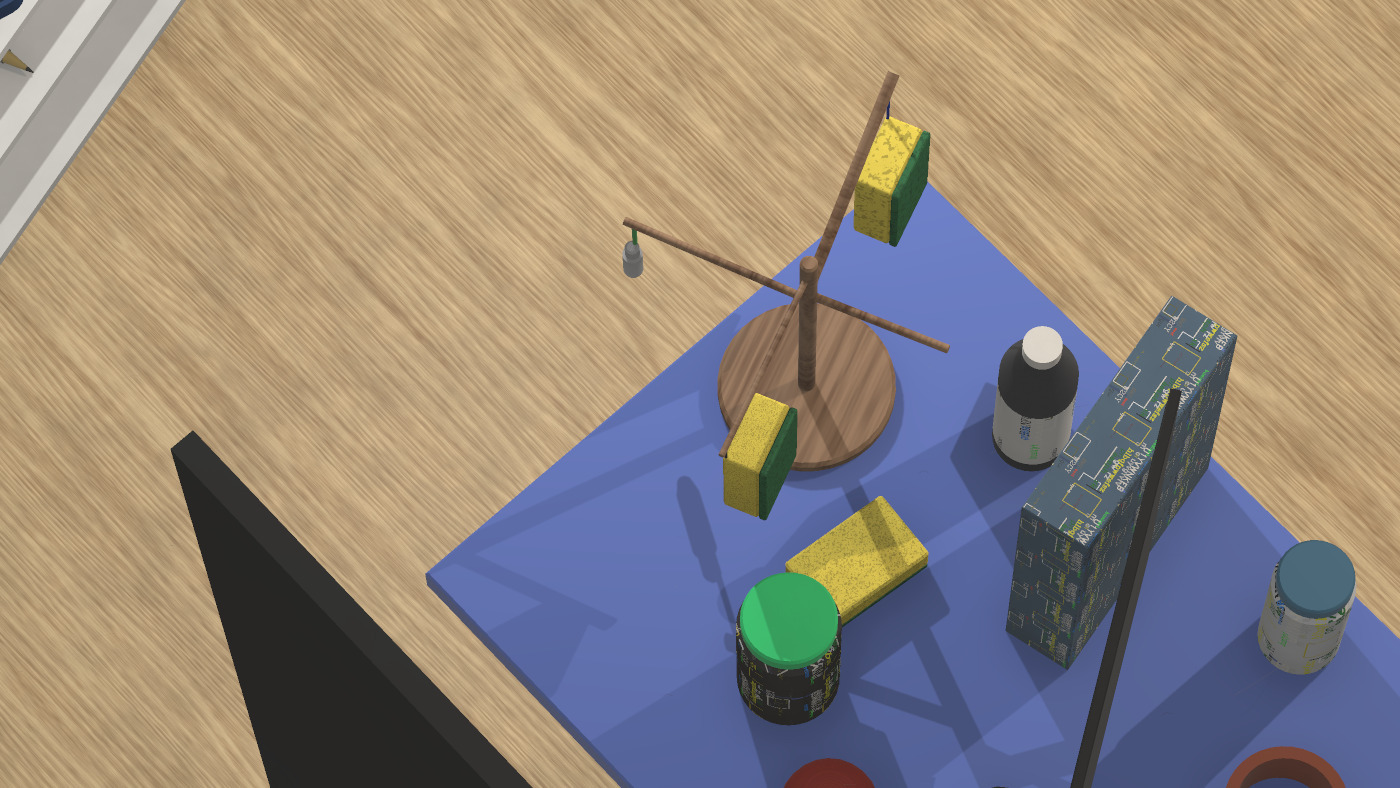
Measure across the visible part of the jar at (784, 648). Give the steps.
Real span ≈ 7.7 cm
Endpoints: (736, 648), (840, 648)
Span in the image = 840 - 736 = 104 px
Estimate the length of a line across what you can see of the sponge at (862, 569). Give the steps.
Real span ≈ 6.7 cm
Endpoints: (833, 529), (882, 598)
Span in the image = √((882 - 833)² + (598 - 529)²) = 85 px
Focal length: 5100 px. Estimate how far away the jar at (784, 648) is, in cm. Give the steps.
Depth = focal length × real span / span in the image = 5100 × 7.7 / 104 = 377.6 cm
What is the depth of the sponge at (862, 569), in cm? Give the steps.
Depth = focal length × real span / span in the image = 5100 × 6.7 / 85 = 402.0 cm
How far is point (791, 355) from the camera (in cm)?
400.6
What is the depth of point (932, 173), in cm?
508.1
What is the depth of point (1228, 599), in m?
3.940
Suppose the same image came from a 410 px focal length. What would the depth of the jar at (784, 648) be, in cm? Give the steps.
Depth = focal length × real span / span in the image = 410 × 7.7 / 104 = 30.4 cm
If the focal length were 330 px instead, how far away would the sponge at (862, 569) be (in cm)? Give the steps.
Depth = focal length × real span / span in the image = 330 × 6.7 / 85 = 26.0 cm
